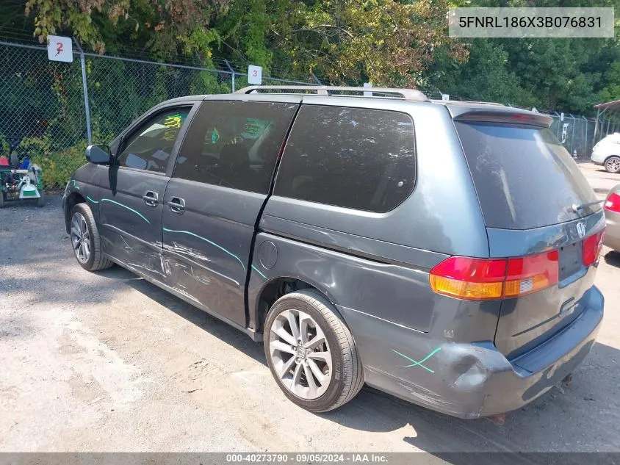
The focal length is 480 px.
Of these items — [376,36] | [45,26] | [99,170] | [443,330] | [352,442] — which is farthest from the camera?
[376,36]

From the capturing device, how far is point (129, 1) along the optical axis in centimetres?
824

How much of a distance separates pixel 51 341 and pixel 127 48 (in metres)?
9.01

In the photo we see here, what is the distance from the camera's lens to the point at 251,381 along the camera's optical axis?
3330 millimetres

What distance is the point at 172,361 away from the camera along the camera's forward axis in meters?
3.53

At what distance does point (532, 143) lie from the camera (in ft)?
9.33

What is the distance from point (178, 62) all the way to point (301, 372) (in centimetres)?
1047

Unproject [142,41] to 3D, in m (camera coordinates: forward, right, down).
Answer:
(11.12, -3.83, -4.38)

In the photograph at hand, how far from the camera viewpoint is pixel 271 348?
3.18 meters

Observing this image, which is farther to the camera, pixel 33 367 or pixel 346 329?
pixel 33 367

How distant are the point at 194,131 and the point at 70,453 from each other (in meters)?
2.39

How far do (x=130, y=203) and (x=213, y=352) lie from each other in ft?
5.07

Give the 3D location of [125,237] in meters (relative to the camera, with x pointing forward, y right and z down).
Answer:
(4.40, -1.67, 0.05)

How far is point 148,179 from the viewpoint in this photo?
409 cm

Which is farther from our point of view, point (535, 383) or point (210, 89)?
point (210, 89)

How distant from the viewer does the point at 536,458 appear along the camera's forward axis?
8.97 feet

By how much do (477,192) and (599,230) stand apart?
1311 mm

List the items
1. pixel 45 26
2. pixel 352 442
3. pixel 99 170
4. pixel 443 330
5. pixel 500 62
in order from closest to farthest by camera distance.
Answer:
1. pixel 443 330
2. pixel 352 442
3. pixel 99 170
4. pixel 45 26
5. pixel 500 62

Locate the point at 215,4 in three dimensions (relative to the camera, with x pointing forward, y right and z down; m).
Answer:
(9.59, -1.87, -4.50)

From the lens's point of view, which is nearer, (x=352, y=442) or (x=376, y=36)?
(x=352, y=442)

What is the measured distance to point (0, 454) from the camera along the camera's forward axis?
2.54m

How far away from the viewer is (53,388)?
3.12 meters

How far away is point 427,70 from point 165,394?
22.4m
